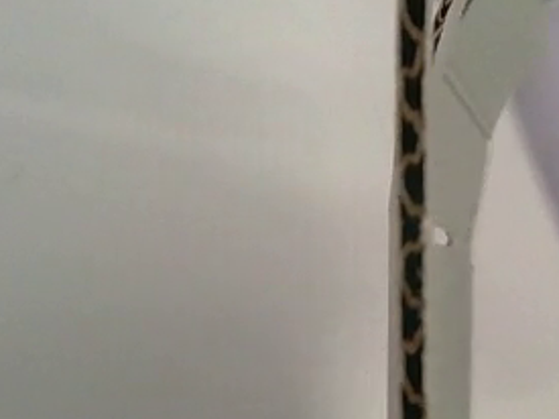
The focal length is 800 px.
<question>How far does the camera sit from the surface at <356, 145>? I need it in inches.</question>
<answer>20.6 in from the camera.</answer>
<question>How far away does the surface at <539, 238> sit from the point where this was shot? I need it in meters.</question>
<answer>Looks like 0.669 m.</answer>
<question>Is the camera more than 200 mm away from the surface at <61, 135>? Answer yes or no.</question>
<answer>Yes.</answer>
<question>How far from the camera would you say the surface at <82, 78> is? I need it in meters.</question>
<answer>Roughly 0.386 m.</answer>
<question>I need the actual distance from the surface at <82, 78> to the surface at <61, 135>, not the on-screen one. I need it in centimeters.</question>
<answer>Looks like 3.7 cm.</answer>
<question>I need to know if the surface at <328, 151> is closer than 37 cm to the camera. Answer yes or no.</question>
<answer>No.</answer>
